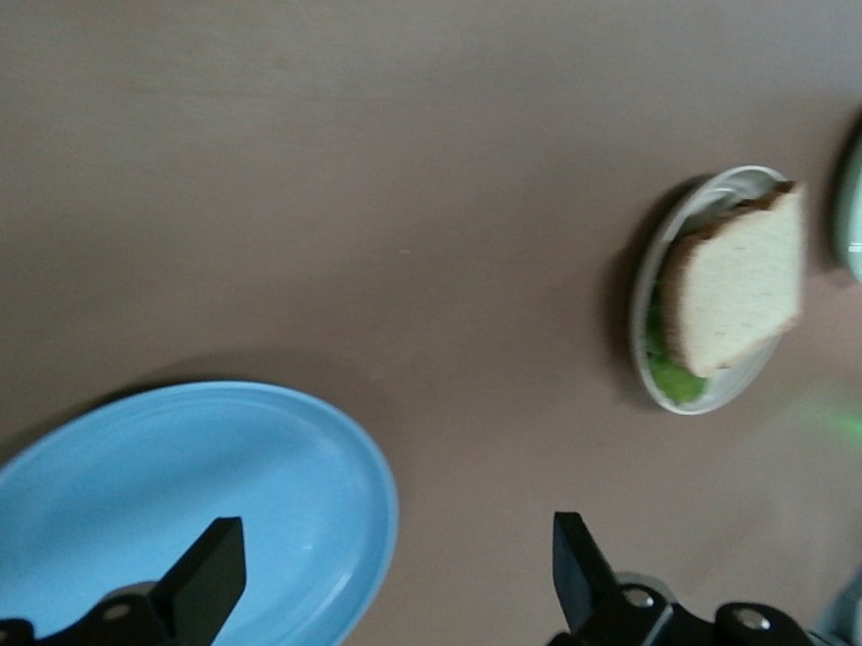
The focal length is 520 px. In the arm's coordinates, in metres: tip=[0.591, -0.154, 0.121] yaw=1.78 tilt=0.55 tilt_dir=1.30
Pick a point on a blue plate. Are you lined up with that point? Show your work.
Blue plate: pixel (105, 501)
Going straight down, the gripper lands at: (305, 392)
Error right in the picture ≈ -0.094 m
Error up in the picture ≈ -0.036 m
Picture right, in the arm's axes = (cos(yaw), sin(yaw)) = (cos(1.78), sin(1.78)) = (-0.208, 0.978)
Picture up, in the arm's axes = (-sin(yaw), cos(yaw)) = (-0.978, -0.208)
Move = error right × picture right + error up × picture up = -0.094 × (-0.208, 0.978) + (-0.036) × (-0.978, -0.208) = (0.055, -0.084) m
Target = tip + move = (0.591, -0.154) + (0.055, -0.084) = (0.646, -0.238) m
Distance to move = √(0.055² + (-0.084)²) = 0.100 m
Lined up (within 0.02 m)? 0.100 ≥ 0.02, so no
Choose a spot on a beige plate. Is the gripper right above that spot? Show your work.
Beige plate: pixel (722, 187)
Going straight down, the gripper lands at: (305, 392)
Error right in the picture ≈ 0.331 m
Error up in the picture ≈ 0.081 m
Picture right, in the arm's axes = (cos(yaw), sin(yaw)) = (cos(1.78), sin(1.78)) = (-0.208, 0.978)
Picture up, in the arm's axes = (-sin(yaw), cos(yaw)) = (-0.978, -0.208)
Move = error right × picture right + error up × picture up = 0.331 × (-0.208, 0.978) + 0.081 × (-0.978, -0.208) = (-0.148, 0.307) m
Target = tip + move = (0.591, -0.154) + (-0.148, 0.307) = (0.443, 0.153) m
Distance to move = √((-0.148)² + 0.307²) = 0.341 m
Lined up (within 0.02 m)? 0.341 ≥ 0.02, so no
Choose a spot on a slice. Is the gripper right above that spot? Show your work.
Slice: pixel (732, 276)
Going straight down, the gripper lands at: (305, 392)
Error right in the picture ≈ 0.285 m
Error up in the picture ≈ 0.027 m
Picture right, in the arm's axes = (cos(yaw), sin(yaw)) = (cos(1.78), sin(1.78)) = (-0.208, 0.978)
Picture up, in the arm's axes = (-sin(yaw), cos(yaw)) = (-0.978, -0.208)
Move = error right × picture right + error up × picture up = 0.285 × (-0.208, 0.978) + 0.027 × (-0.978, -0.208) = (-0.086, 0.273) m
Target = tip + move = (0.591, -0.154) + (-0.086, 0.273) = (0.505, 0.119) m
Distance to move = √((-0.086)² + 0.273²) = 0.286 m
Lined up (within 0.02 m)? 0.286 ≥ 0.02, so no
